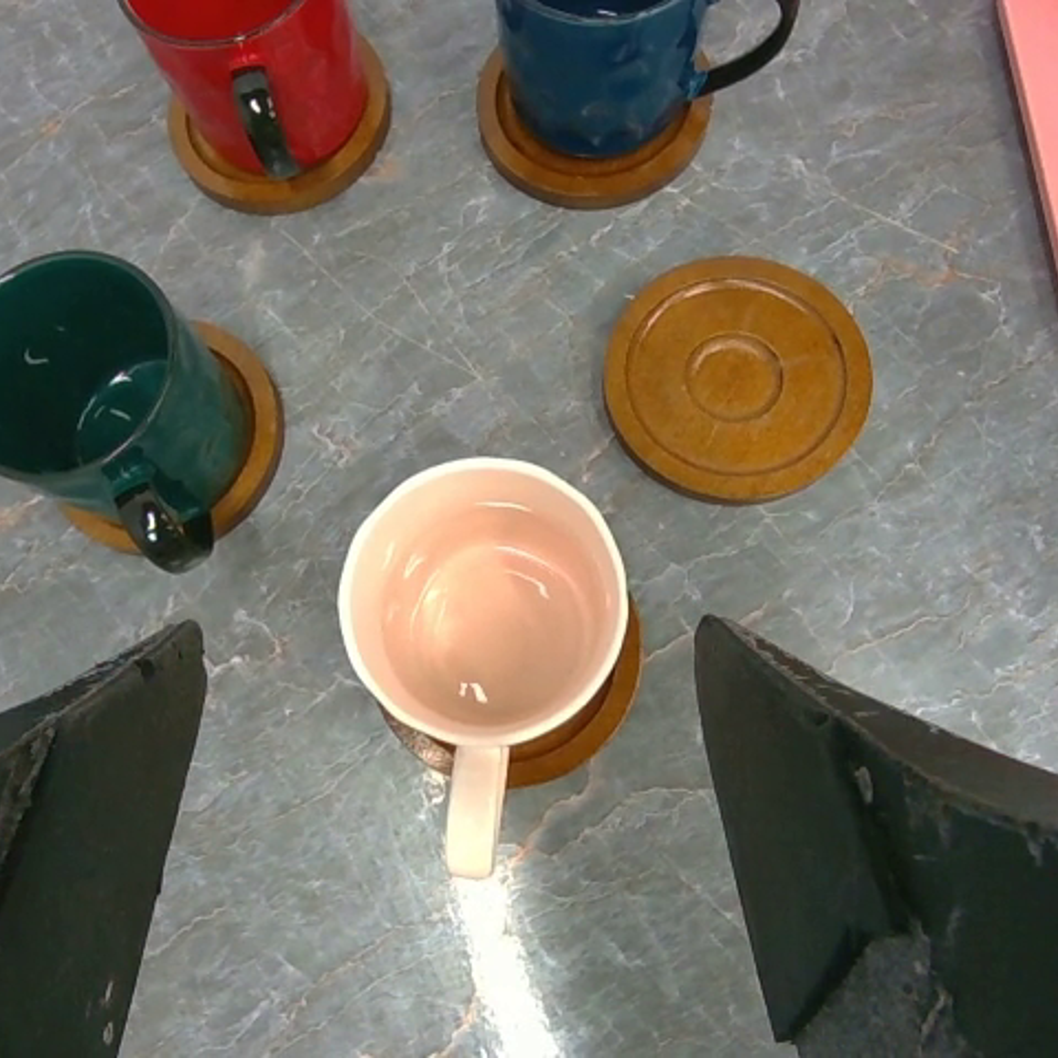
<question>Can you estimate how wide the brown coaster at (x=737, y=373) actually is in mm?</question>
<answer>about 109 millimeters</answer>
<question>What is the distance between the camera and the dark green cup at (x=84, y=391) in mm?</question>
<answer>about 374 millimeters</answer>
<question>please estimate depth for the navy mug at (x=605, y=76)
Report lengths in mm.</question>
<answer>about 339 millimeters</answer>
